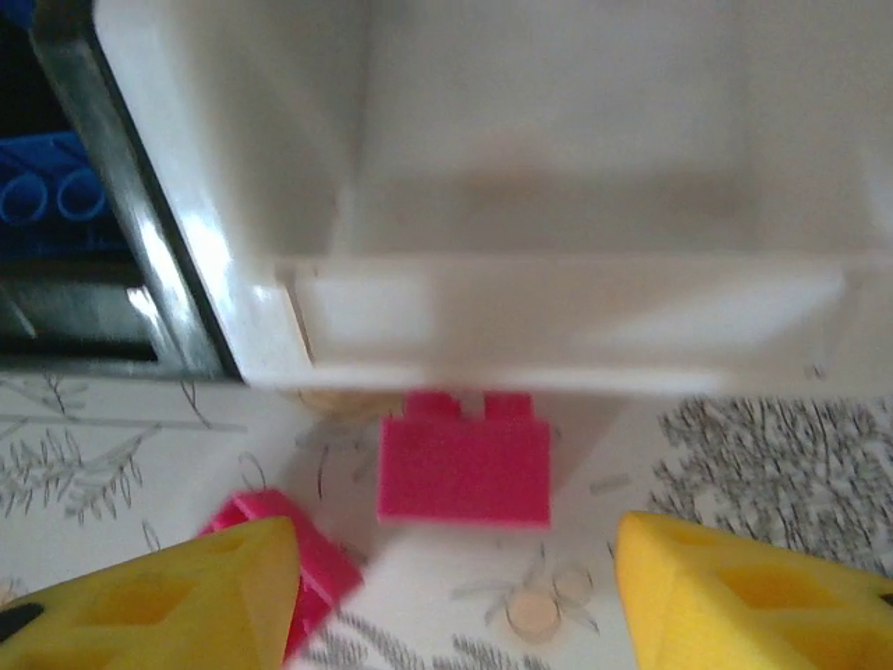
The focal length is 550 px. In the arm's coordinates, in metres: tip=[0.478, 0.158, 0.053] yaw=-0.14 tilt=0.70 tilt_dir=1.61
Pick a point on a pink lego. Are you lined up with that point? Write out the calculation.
Pink lego: pixel (454, 468)
Where the gripper would land if lowered straight down: (460, 539)
Error right in the picture: about -0.001 m
Error up in the picture: about 0.012 m
Picture right, in the arm's axes = (cos(yaw), sin(yaw)) = (cos(-0.14), sin(-0.14)) = (0.990, -0.140)
Picture up, in the arm's axes = (-sin(yaw), cos(yaw)) = (0.140, 0.990)
Move = error right * picture right + error up * picture up = -0.001 * (0.990, -0.140) + 0.012 * (0.140, 0.990) = (0.001, 0.012) m
Target = tip + move = (0.478, 0.158) + (0.001, 0.012) = (0.479, 0.170) m
Length of the move = sqrt(0.001^2 + 0.012^2) = 0.012 m
Lined up (within 0.02 m)? 0.012 < 0.02, so yes
